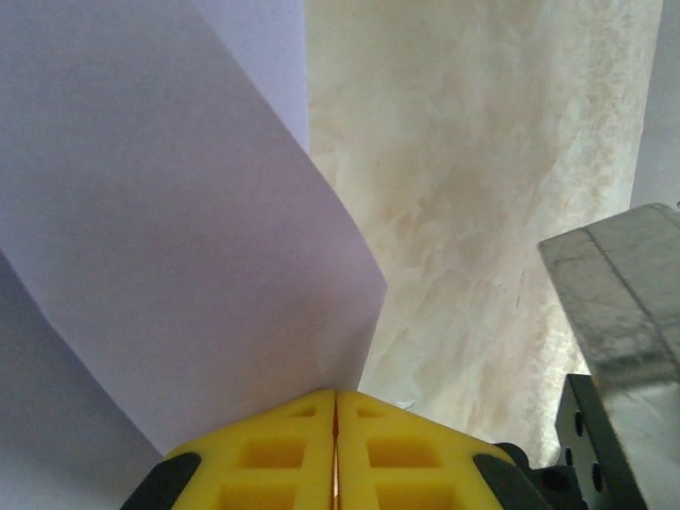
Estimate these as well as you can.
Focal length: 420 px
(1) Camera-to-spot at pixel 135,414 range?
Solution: From the viewpoint of this photo, the spot at pixel 135,414 is 68 millimetres away.
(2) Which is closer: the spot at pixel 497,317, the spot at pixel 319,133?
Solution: Out of the spot at pixel 497,317 and the spot at pixel 319,133, closest to the camera is the spot at pixel 319,133.
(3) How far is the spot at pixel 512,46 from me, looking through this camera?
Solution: In camera coordinates, the spot at pixel 512,46 has a depth of 168 millimetres.
